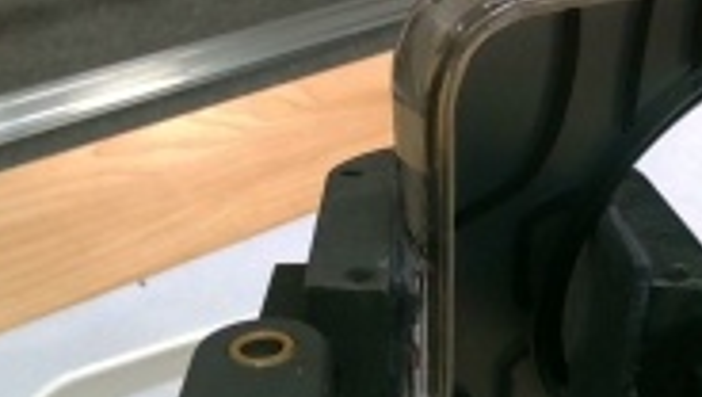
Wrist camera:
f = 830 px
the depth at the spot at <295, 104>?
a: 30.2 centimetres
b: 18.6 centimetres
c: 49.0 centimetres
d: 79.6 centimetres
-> c
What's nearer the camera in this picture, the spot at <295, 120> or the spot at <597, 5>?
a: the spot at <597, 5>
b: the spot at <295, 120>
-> a
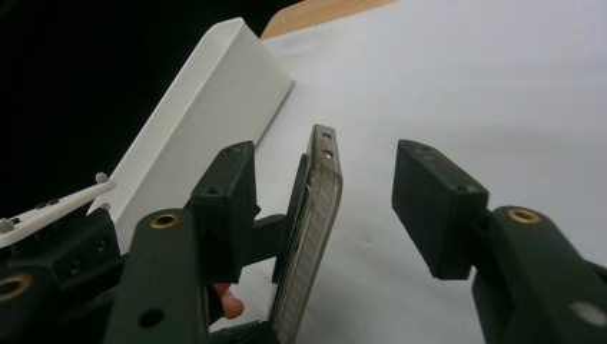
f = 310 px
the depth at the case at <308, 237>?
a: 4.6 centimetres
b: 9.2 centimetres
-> b
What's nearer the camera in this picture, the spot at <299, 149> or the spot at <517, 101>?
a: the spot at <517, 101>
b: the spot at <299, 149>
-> a
